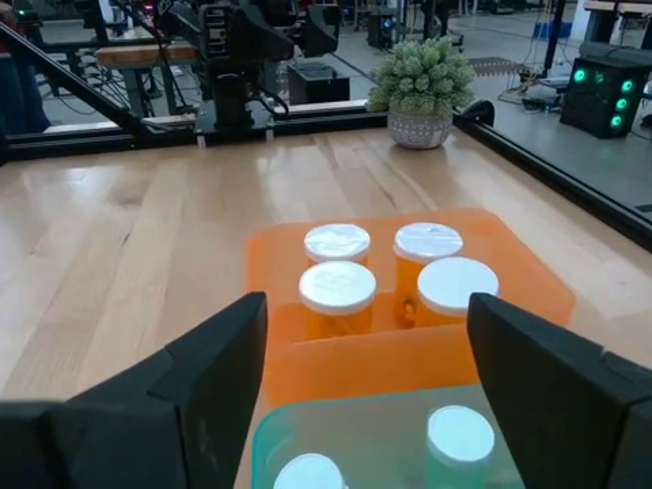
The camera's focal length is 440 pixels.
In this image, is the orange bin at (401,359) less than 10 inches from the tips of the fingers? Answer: yes
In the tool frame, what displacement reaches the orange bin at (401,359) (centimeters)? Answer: right 2.9 centimeters; down 7.9 centimeters; forward 9.7 centimeters
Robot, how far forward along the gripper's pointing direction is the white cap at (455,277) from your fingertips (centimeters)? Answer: approximately 14.2 centimeters
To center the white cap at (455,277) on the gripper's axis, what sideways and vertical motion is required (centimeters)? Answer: right 6.6 centimeters; down 5.4 centimeters
